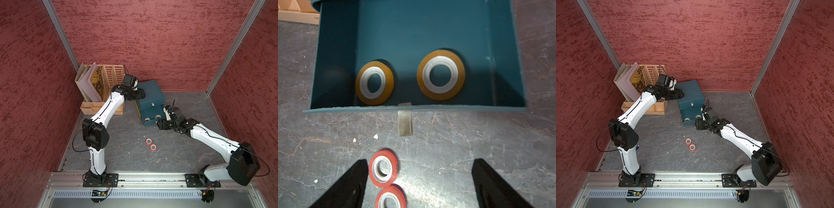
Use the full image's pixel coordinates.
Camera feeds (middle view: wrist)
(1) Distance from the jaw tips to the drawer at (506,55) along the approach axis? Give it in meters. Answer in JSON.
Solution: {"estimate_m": 0.048}
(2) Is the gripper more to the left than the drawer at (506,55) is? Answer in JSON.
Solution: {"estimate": true}
